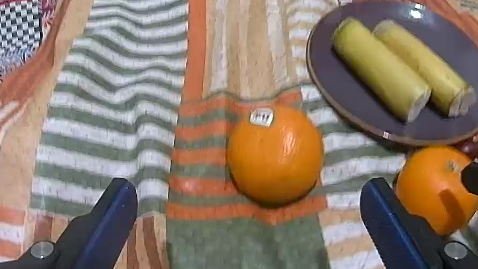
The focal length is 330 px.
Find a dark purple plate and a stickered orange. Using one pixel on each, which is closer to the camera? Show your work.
Dark purple plate: pixel (330, 52), depth ≈ 30.5 cm
Stickered orange: pixel (274, 153), depth ≈ 20.7 cm
Depths: 20.7 < 30.5
Closer to the camera: stickered orange
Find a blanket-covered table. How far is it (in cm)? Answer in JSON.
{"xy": [142, 71], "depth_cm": 30.4}
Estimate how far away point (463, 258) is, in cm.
6.4
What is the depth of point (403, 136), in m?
0.236
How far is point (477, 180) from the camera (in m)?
0.143
